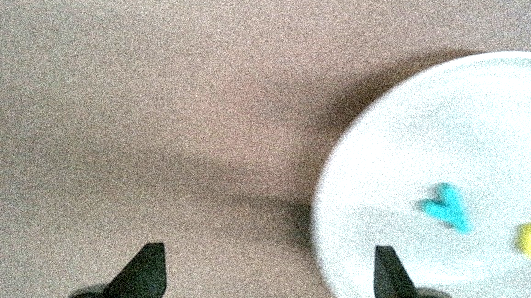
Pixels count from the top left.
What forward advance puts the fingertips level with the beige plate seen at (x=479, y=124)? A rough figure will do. About 5 cm.
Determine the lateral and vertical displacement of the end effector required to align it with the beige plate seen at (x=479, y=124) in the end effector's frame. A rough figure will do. 12 cm right, 5 cm up.
